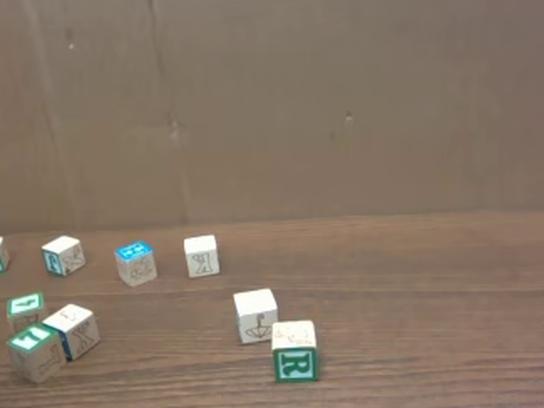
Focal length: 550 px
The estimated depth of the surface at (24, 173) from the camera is 65.4cm.
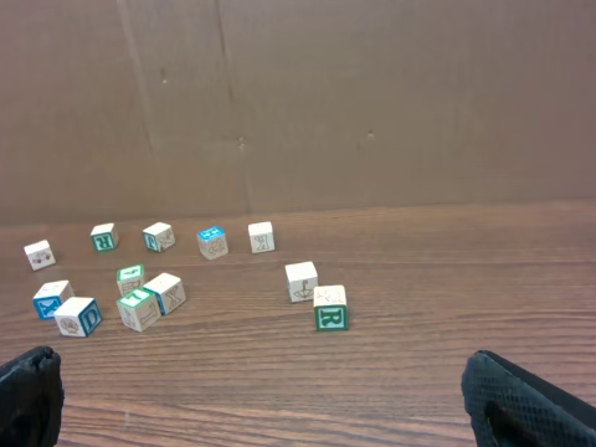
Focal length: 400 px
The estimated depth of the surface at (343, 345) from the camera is 36.6cm.
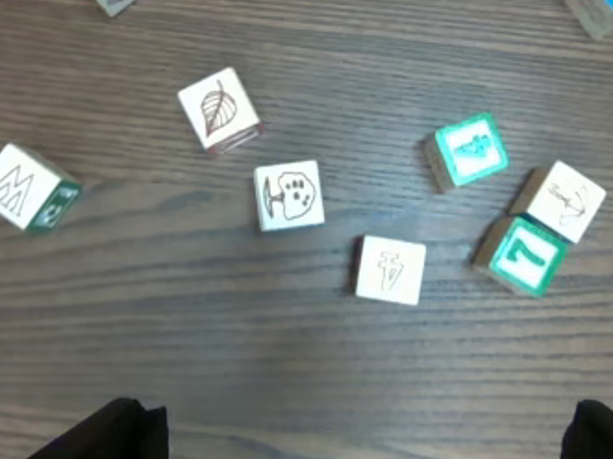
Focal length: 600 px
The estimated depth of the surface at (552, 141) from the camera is 31.7cm.
